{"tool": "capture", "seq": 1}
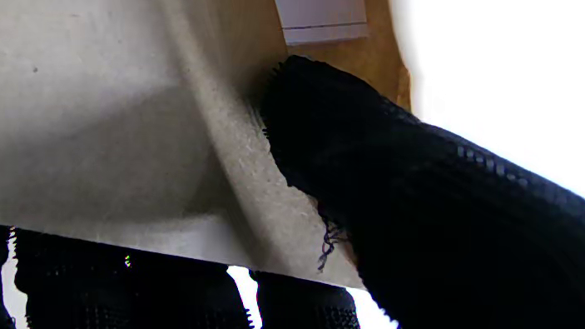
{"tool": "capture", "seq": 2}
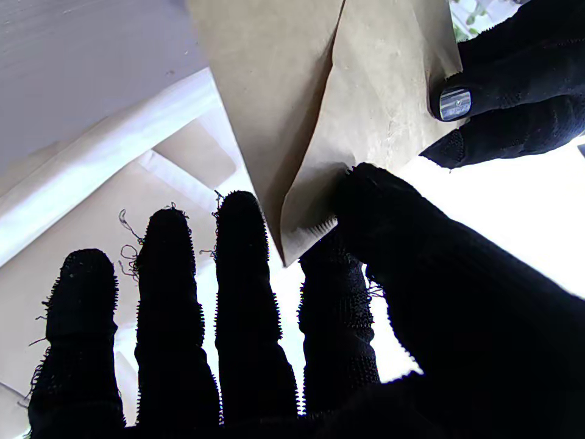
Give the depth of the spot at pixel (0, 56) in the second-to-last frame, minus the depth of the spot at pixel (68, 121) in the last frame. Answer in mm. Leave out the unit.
-329

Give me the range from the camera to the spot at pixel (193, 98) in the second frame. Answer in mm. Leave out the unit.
554

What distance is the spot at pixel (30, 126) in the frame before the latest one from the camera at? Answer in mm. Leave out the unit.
74

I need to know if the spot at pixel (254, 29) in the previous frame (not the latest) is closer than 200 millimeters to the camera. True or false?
true

